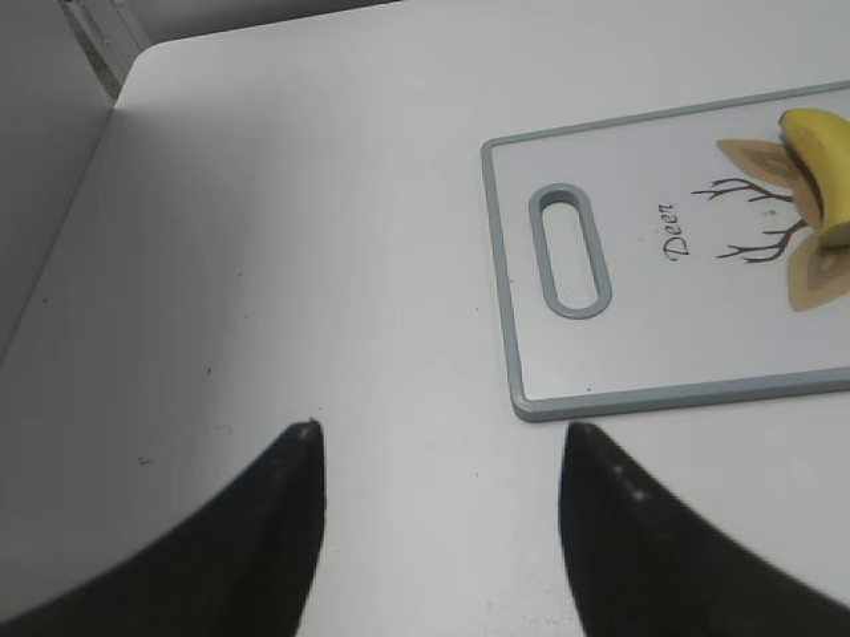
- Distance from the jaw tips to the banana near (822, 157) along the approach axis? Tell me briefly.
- 29.4cm more.
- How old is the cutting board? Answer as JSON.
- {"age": null, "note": "can't tell from the photo"}
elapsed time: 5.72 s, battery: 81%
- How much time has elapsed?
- 5.72 seconds have elapsed.
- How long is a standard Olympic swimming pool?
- 50 metres
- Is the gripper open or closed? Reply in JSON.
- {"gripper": "open"}
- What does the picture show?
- A gripper's two dark fingers are above a white surface, with a yellow banana on a grey-edged white cutting board that has a deer design.
